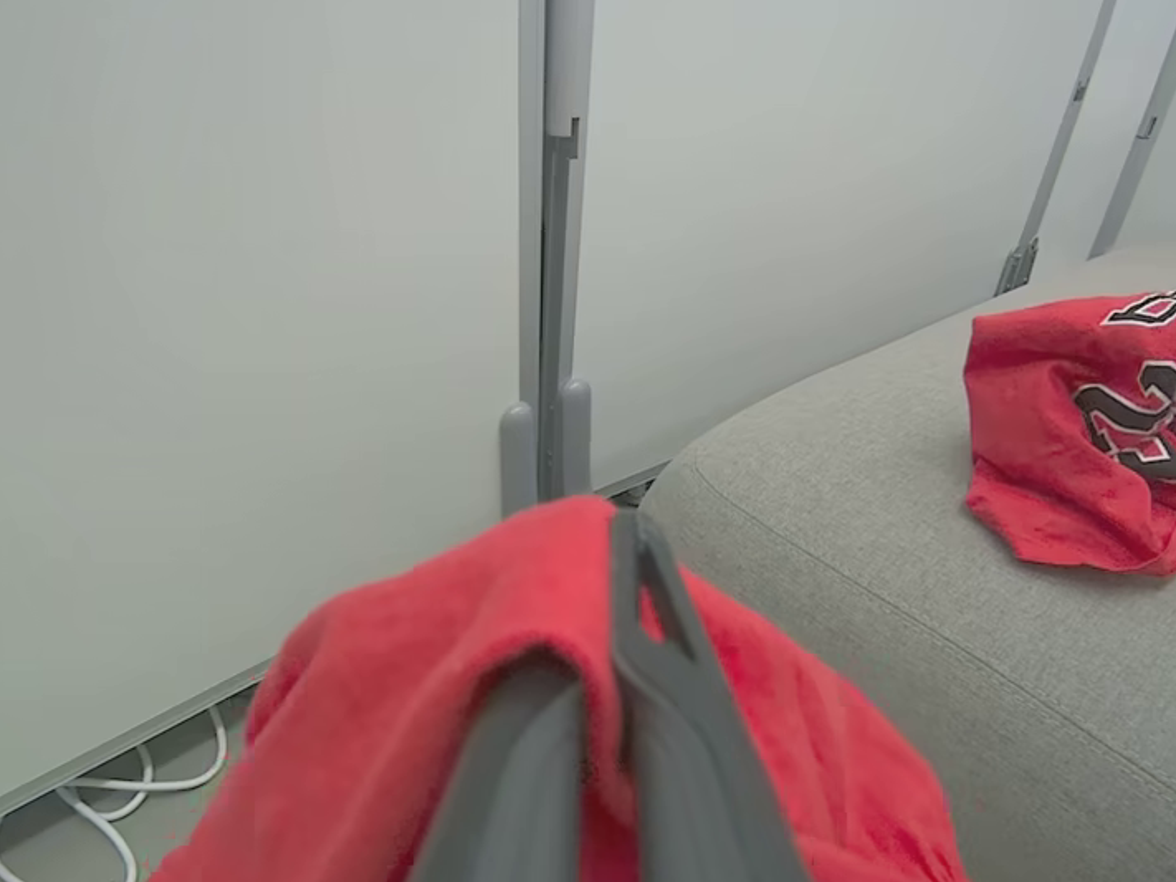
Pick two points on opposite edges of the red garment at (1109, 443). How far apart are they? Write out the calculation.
Real span: about 15.1 cm
Endpoints: (1101, 298), (1117, 569)
Apparent span = sqrt((1117 - 1101)^2 + (569 - 298)^2) = 271 px
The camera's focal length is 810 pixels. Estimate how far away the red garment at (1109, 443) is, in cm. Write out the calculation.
Distance from the camera = focal length * real span / apparent span = 810 * 15.1 / 271 = 45.1 cm
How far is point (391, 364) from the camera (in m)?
0.679
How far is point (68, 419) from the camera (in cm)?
51.8
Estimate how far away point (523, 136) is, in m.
0.668
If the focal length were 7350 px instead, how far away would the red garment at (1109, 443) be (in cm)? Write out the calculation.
Distance from the camera = focal length * real span / apparent span = 7350 * 15.1 / 271 = 409.5 cm
